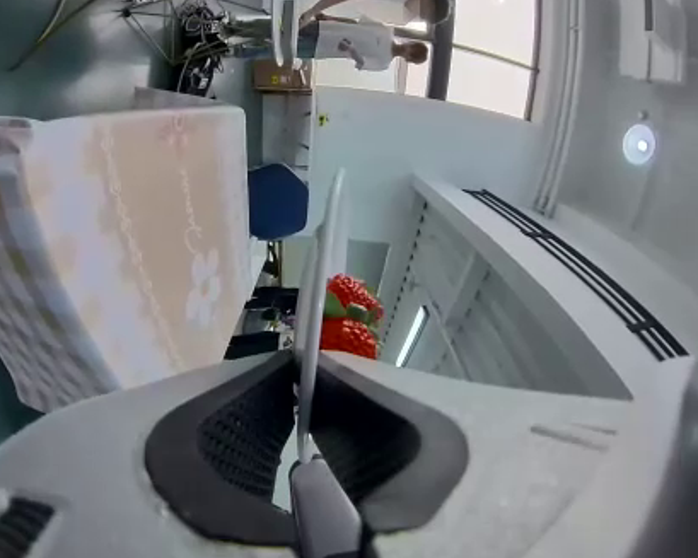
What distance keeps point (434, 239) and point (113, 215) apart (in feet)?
13.070

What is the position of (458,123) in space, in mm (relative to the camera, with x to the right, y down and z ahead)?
(1797, -2313, 3489)

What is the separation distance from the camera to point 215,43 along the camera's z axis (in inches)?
39.06

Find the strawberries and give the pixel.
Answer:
(347,316)

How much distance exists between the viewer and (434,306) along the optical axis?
3580 millimetres

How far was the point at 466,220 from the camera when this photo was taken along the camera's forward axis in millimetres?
2504

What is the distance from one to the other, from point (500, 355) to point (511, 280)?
2.703 ft

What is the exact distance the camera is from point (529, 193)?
4.319 metres

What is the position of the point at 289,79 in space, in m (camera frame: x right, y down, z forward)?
(-0.629, -2.327, 2.383)

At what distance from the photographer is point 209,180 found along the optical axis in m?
0.446

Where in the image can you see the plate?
[318,272]

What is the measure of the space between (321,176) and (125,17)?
3401mm

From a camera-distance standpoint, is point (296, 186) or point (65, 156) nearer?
point (65, 156)

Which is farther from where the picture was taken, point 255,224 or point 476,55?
point 476,55

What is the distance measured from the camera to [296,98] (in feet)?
9.492

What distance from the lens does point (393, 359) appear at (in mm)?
5154

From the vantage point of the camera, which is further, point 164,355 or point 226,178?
point 226,178

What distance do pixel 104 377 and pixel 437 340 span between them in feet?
11.448

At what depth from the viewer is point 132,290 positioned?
0.262 meters
